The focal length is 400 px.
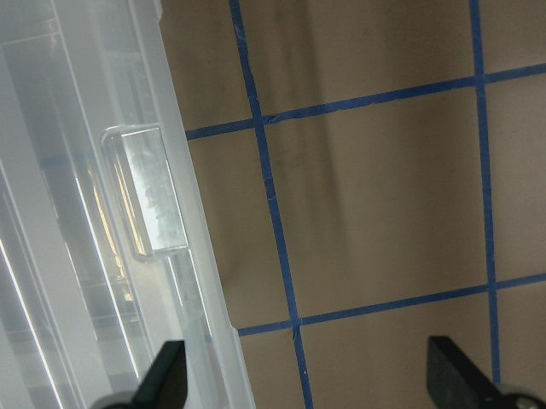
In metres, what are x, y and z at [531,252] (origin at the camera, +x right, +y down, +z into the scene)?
(0.300, 0.056, 0.461)

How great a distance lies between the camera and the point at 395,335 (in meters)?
0.481

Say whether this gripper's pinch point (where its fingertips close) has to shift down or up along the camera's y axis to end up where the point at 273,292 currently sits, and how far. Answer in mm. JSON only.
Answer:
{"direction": "down", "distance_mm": 45}

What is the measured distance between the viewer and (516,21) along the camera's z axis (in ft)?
1.319

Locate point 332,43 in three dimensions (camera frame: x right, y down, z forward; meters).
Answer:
(0.058, -0.164, 0.402)

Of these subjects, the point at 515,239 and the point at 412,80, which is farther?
the point at 515,239

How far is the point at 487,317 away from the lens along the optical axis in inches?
18.86

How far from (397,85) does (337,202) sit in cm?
13.8

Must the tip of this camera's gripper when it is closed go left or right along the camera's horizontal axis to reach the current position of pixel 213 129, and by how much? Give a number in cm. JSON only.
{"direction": "left", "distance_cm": 7.6}

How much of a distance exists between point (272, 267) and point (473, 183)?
24.3 cm

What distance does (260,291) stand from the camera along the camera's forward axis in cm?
46.1

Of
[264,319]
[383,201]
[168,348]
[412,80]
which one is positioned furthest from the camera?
[264,319]

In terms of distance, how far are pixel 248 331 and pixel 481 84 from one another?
377 millimetres

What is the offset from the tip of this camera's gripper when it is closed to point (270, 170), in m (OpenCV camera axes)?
(-0.016, -0.094, 0.269)

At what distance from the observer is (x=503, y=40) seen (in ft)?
1.332

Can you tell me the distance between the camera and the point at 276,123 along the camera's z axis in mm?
418

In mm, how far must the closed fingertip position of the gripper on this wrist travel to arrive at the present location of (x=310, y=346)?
342

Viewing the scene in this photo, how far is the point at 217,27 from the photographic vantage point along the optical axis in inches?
15.52

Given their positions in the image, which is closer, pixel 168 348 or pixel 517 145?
pixel 168 348

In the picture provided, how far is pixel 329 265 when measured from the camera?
1.499 feet

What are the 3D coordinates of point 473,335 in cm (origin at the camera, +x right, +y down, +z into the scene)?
(24.3, 16.0, 48.4)

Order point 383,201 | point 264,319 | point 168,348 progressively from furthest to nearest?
point 264,319
point 383,201
point 168,348

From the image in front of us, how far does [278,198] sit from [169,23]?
209mm

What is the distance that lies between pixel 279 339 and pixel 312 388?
0.265ft

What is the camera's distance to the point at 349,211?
0.443 m

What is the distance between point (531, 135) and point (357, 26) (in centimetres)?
22.3

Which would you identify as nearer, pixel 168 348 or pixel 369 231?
pixel 168 348
